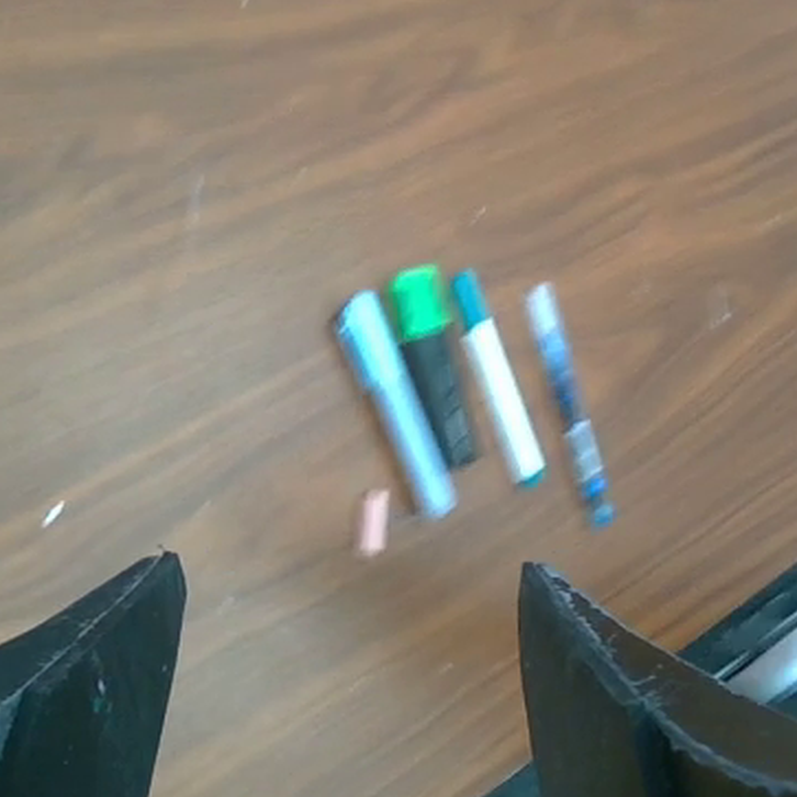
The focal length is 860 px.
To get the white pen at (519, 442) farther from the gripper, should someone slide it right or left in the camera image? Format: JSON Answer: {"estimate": "right"}
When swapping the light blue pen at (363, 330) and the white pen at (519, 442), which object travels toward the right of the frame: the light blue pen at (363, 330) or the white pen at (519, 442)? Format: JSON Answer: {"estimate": "the light blue pen"}
